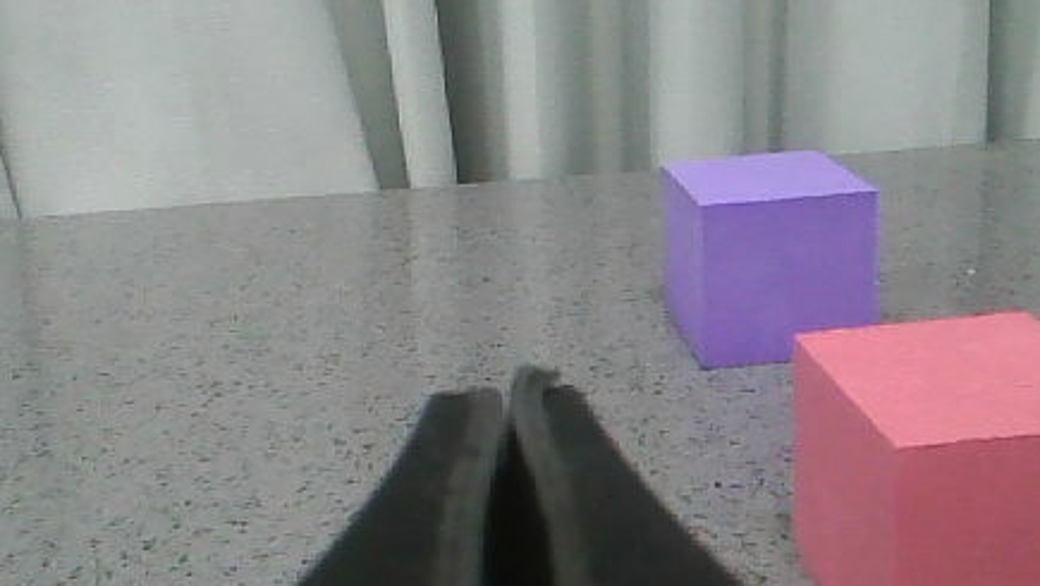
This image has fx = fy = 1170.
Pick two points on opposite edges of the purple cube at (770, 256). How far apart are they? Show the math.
Actual size: about 7.8 cm
Edge pixels: (768, 154), (774, 360)
Size in pixels = sqrt((774 - 768)^2 + (360 - 154)^2) = 206 px
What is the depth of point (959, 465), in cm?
23.5
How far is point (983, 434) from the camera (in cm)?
23.4
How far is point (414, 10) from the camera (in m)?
0.645
